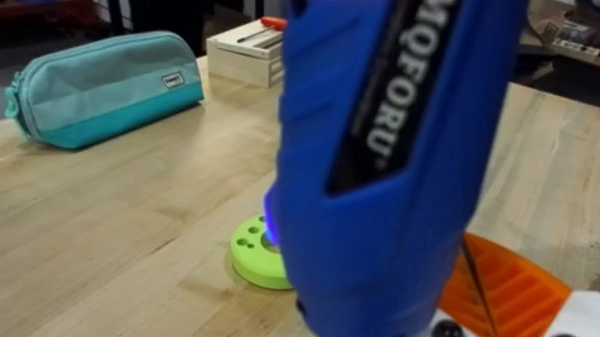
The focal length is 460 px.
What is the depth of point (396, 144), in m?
0.085
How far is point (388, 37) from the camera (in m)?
0.080
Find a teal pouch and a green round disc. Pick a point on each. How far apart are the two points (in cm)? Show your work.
Teal pouch: at (105, 82), depth ≈ 52.9 cm
Green round disc: at (255, 253), depth ≈ 39.2 cm
Difference in the image plane ≈ 27.5 cm
Depth difference = 52.9 - 39.2 = 13.7 cm
Straight-line distance = sqrt(difference in the image plane^2 + depth difference^2) = sqrt(27.5^2 + 13.7^2) = 30.7 cm
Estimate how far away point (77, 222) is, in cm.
42.4
